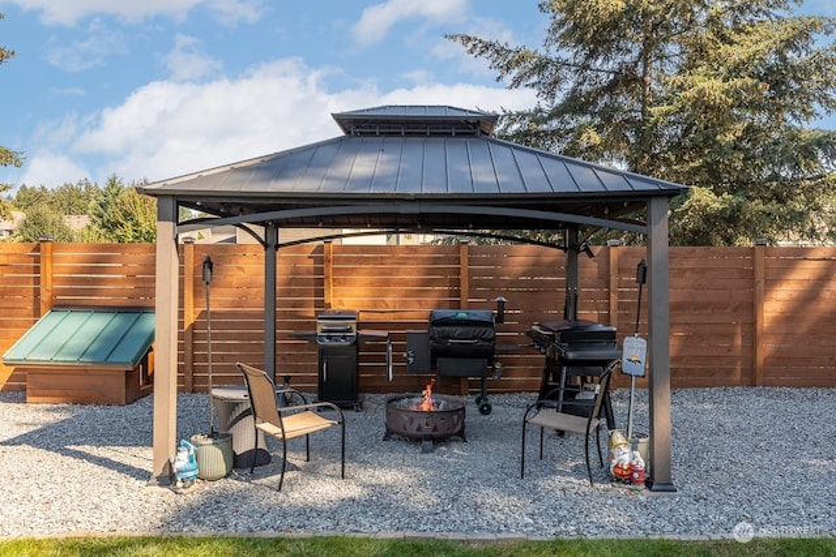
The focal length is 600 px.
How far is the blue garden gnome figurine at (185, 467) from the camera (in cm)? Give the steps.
Endpoints: (182, 439), (187, 488)
Real span ~ 35.0 cm
Span in pixels = sqrt((187 - 182)**2 + (488 - 439)**2) = 49 px
Depth = focal length * real span / span in pixels = 600 * 35.0 / 49 = 428.6 cm
